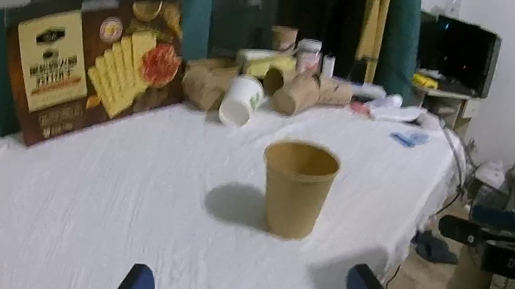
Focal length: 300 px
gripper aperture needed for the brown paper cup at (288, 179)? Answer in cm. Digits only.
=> 5.8
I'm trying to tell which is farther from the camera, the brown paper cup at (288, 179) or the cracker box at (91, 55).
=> cracker box
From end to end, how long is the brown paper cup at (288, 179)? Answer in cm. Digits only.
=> 9.7
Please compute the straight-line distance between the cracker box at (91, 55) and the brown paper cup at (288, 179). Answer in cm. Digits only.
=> 41.0
